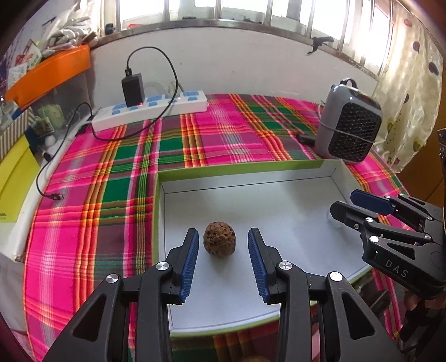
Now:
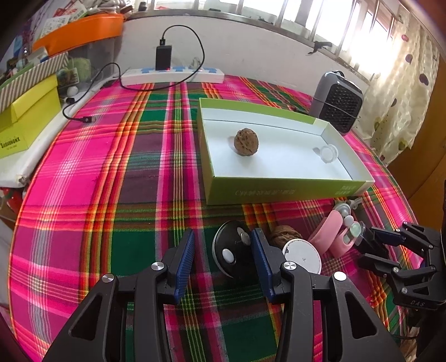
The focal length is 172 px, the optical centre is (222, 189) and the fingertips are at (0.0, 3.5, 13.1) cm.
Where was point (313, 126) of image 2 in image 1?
[321, 169]
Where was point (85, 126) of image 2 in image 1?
[55, 205]
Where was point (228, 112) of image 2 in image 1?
[200, 180]
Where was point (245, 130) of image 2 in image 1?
[214, 230]
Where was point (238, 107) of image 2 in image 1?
[214, 172]
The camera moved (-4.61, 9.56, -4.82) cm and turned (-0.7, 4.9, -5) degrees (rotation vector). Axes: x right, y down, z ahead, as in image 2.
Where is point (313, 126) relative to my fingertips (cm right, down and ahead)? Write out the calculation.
Same point in image 1: (321, 169)
Lens distortion: too large to triangulate
Depth ≈ 26.2 cm
Right of the camera ≈ 16.2 cm
Down from the camera ≈ -11.4 cm
Offset = (right, down, depth) − fingertips = (16.2, -11.4, 26.2) − (0.0, 3.5, 13.1) = (16.2, -14.9, 13.1) cm
Is that point where the fingertips would close? no
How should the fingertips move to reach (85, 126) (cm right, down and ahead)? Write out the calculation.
Same point in image 1: (55, 205)
Lens distortion: too large to triangulate
Depth ≈ 18.6 cm
Right of the camera ≈ -20.9 cm
Down from the camera ≈ -9.6 cm
Offset = (right, down, depth) − fingertips = (-20.9, -9.6, 18.6) − (0.0, 3.5, 13.1) = (-20.9, -13.1, 5.5) cm
Is that point where the fingertips would close? no
